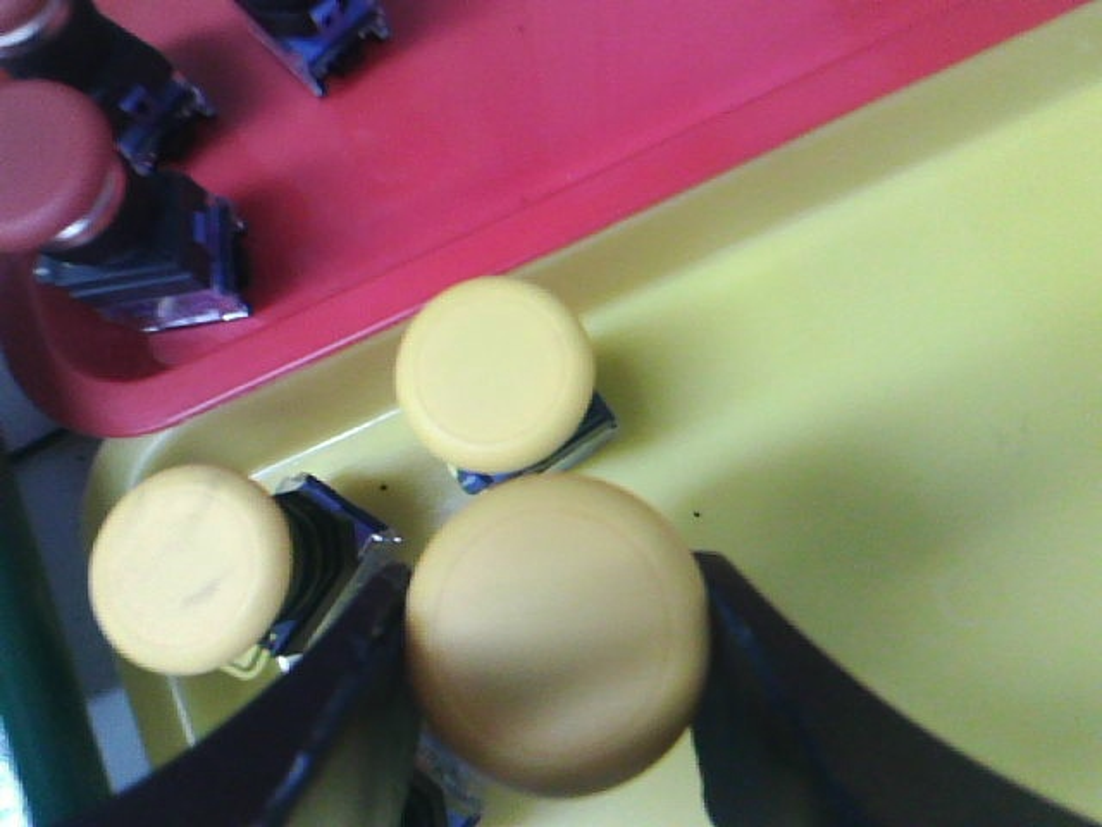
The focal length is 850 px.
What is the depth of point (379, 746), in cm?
8.9
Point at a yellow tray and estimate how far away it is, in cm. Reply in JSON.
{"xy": [848, 336], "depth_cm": 23.4}
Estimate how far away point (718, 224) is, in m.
0.230
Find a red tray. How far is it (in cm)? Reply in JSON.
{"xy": [491, 136], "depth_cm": 25.3}
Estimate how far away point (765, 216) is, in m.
0.235
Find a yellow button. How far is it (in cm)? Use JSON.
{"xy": [557, 610], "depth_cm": 9.9}
